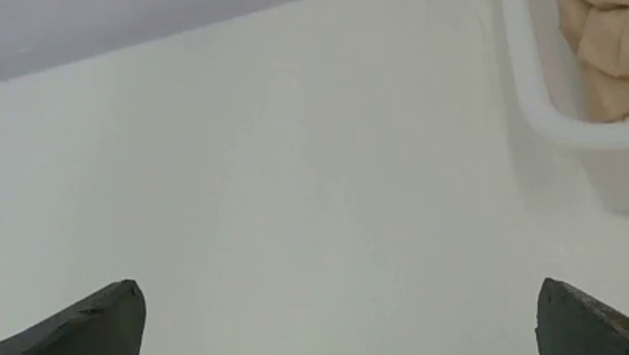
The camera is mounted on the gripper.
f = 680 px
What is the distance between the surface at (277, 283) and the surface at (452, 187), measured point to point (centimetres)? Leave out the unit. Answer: 12.4
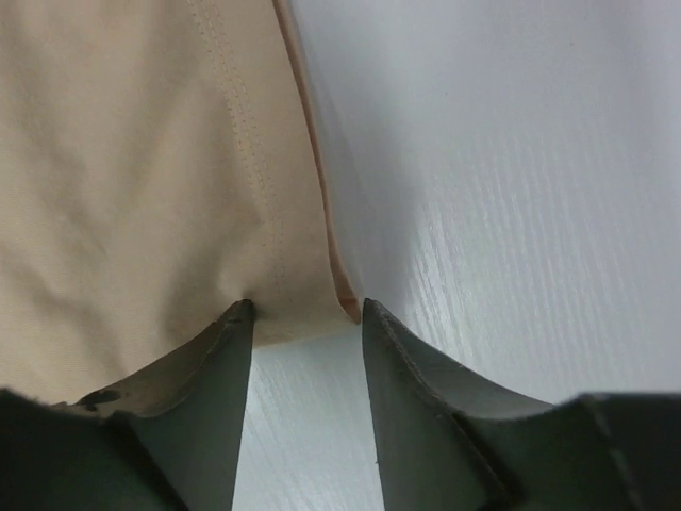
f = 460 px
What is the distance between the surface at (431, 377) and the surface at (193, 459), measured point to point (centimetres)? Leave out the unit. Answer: 4.3
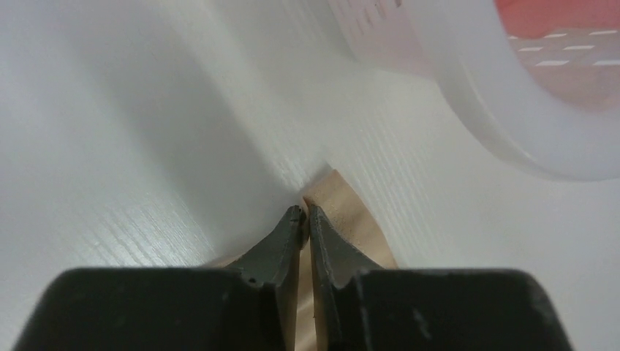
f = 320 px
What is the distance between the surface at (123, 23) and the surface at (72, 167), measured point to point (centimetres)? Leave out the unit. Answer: 6.2
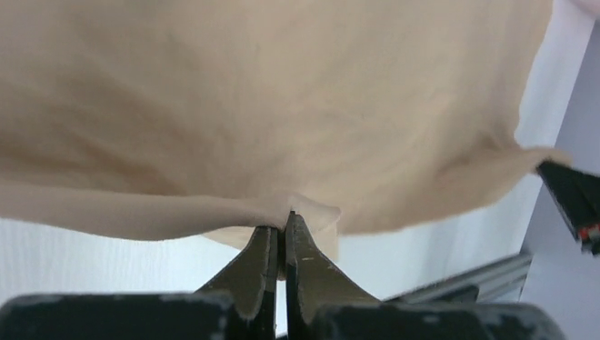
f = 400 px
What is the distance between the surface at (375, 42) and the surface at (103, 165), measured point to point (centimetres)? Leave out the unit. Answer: 23.5
